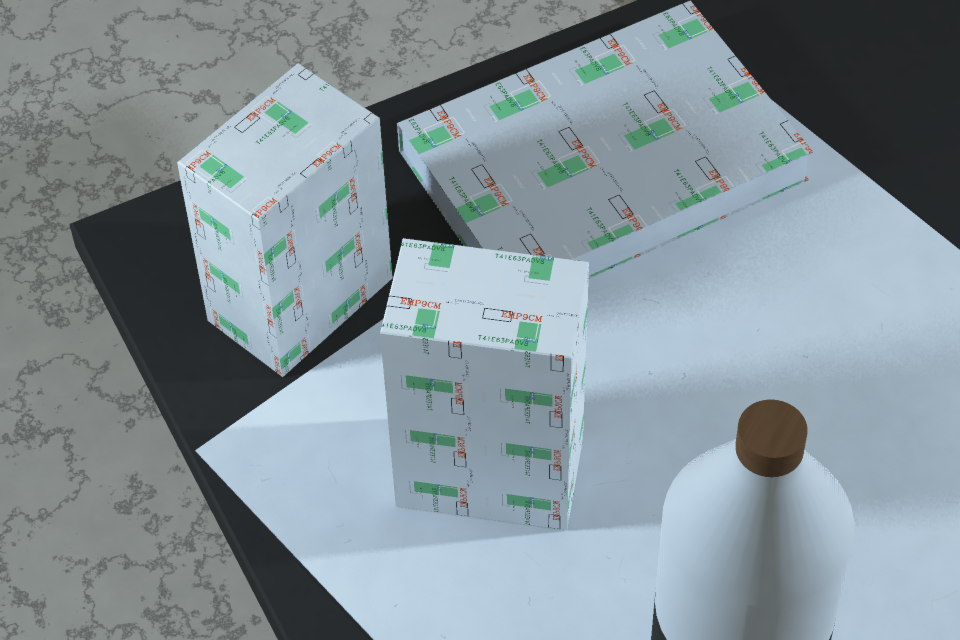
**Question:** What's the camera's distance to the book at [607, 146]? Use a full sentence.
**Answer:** Along the camera's viewing axis, the book at [607, 146] is 1.46m out.

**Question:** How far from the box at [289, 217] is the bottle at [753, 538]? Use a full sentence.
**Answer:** The actual distance between the bottle at [753, 538] and the box at [289, 217] is close to 0.39m.

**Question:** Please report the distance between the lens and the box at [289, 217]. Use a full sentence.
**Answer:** The depth at the box at [289, 217] is 1.30m.

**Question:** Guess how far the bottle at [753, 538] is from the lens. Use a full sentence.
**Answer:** The distance between the camera and the bottle at [753, 538] comes out to 1.03m.

